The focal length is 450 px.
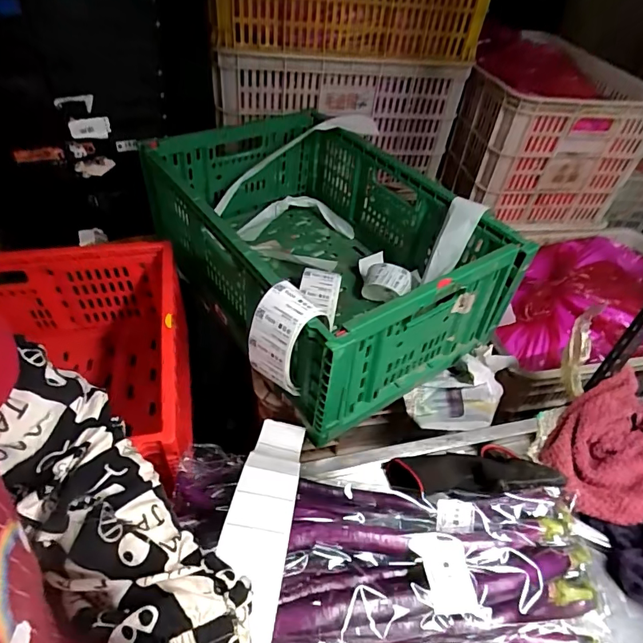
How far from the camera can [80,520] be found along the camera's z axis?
11.41 inches

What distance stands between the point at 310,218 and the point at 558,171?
0.579m

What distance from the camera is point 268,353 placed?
1.809ft

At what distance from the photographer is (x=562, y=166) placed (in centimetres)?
101.6

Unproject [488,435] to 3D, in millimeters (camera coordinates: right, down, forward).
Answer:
(227, 155, 608)

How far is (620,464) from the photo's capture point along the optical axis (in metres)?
0.542

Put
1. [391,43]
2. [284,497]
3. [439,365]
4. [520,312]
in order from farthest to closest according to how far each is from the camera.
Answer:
[520,312]
[391,43]
[439,365]
[284,497]

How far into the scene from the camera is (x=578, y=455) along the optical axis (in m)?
0.565

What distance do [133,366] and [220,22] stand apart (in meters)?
0.766

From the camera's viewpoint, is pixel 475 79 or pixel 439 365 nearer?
pixel 439 365

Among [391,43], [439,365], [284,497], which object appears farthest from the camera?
[391,43]

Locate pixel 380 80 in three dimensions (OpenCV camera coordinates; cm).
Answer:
(12.5, -51.3, 95.1)

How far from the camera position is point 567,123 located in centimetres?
94.3

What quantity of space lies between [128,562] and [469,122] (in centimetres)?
109.4

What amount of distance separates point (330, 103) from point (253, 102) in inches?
6.78

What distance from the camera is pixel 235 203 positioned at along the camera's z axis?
3.402ft

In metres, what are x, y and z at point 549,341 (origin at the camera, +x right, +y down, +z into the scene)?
(0.495, 0.043, 0.968)

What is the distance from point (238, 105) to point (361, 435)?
77.2 cm

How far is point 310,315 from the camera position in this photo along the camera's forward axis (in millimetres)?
531

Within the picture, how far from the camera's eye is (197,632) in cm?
25.7

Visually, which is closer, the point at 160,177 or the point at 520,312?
the point at 160,177

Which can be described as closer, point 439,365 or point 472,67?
point 439,365

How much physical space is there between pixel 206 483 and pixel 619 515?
1.552ft
